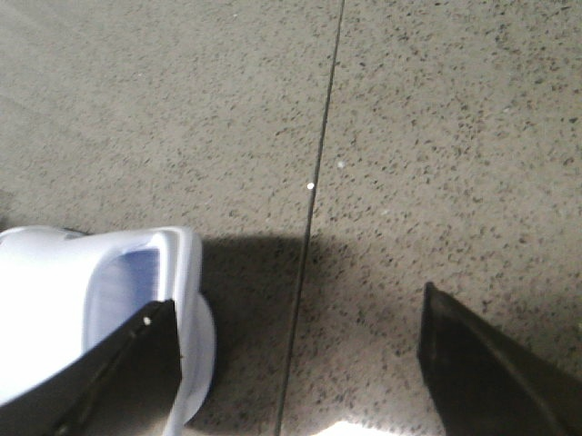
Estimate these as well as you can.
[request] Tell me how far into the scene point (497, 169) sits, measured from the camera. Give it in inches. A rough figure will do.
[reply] 8 in.
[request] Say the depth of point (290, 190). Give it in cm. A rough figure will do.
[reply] 26 cm.
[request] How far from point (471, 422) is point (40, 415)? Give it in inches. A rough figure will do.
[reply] 3 in.
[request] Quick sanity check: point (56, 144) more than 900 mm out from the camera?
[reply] No.
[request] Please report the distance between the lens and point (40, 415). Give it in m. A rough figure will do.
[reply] 0.07 m.
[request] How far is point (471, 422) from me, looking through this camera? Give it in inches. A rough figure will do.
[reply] 3 in.
